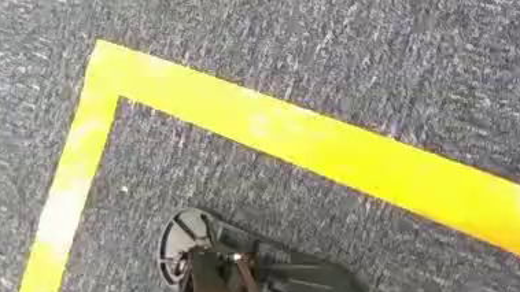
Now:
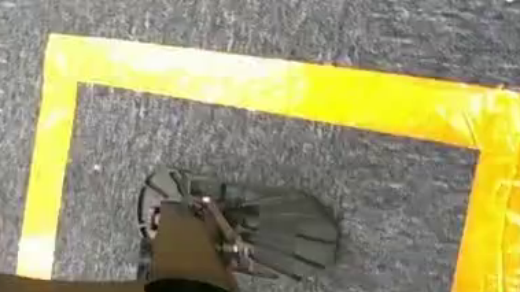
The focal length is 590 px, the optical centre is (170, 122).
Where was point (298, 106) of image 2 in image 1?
[350, 173]
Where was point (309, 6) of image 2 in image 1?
[382, 71]
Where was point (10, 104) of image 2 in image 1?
[44, 103]
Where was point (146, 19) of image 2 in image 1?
[202, 47]
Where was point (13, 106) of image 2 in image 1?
[46, 105]
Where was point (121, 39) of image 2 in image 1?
[173, 61]
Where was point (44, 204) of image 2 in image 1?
[64, 214]
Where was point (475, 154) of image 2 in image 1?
out of view
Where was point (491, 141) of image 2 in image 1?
out of view
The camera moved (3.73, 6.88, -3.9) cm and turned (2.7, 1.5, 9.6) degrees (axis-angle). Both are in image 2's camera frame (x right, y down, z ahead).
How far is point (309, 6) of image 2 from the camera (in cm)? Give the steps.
In image 1: (382, 71)
Lens distortion: small
Corrected for the turn = (382, 71) rotated by (-2.7, -1.5, -9.6) degrees = (355, 66)
Shift in y = 66 - 6 = 60 px
Pixels from centre = 66 - 122 = -56 px
Depth = (focal length × move down - pixels from centre × move ahead) / shift = (590 × 6.88 - (-56) × (-3.9)) / 60 = (4059.2 - 218.4) / 60 = 3840.8 / 60 = 64.0 cm
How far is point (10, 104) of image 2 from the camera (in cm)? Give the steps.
In image 1: (44, 103)
Lens distortion: small
Corrected for the turn = (44, 103) rotated by (-2.7, -1.5, -9.6) degrees = (29, 153)
Shift in y = 153 - 104 = 49 px
Pixels from centre = 153 - 122 = 31 px
Depth = (focal length × move down - pixels from centre × move ahead) / shift = (590 × 6.88 - 31 × (-3.9)) / 49 = (4059.2 - (-120.9)) / 49 = 4180.1 / 49 = 85.3 cm
